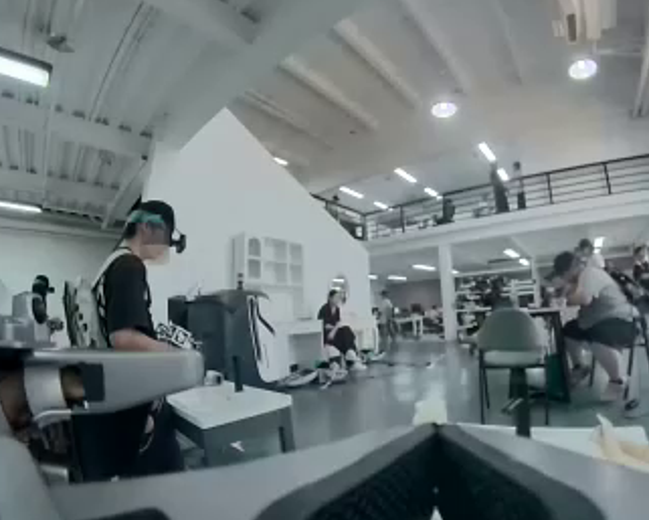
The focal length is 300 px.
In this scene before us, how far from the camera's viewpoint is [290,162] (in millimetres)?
10132

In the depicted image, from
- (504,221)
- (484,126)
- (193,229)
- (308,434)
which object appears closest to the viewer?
(308,434)

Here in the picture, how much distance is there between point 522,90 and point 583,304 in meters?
6.690

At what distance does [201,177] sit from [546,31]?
21.296ft

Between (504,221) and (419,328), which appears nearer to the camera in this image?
(504,221)

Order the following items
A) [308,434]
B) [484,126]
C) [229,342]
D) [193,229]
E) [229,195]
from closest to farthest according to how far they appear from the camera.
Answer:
[308,434]
[229,342]
[193,229]
[229,195]
[484,126]

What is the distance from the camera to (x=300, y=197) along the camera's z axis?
5103 mm

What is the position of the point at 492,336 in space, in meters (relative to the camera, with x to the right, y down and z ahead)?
(1.005, 0.484, 1.639)

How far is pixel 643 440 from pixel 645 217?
681.2cm

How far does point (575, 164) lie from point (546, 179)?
723 millimetres

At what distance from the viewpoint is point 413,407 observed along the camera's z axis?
2303 mm

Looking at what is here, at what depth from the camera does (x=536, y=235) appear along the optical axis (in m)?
5.796

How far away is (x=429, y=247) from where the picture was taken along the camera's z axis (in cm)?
709.4

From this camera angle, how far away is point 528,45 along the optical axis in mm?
4599

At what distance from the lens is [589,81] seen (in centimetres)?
446.7

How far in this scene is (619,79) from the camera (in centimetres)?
398.1

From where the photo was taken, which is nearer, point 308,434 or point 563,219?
point 308,434

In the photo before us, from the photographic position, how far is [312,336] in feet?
14.365

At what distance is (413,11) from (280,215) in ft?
14.591

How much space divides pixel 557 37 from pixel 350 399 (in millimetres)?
7245

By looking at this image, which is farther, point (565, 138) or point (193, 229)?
point (565, 138)

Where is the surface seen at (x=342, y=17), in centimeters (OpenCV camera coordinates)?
(0.0, -131.3, 147.8)

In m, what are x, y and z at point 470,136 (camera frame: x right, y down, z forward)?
(3.405, -3.177, 6.712)
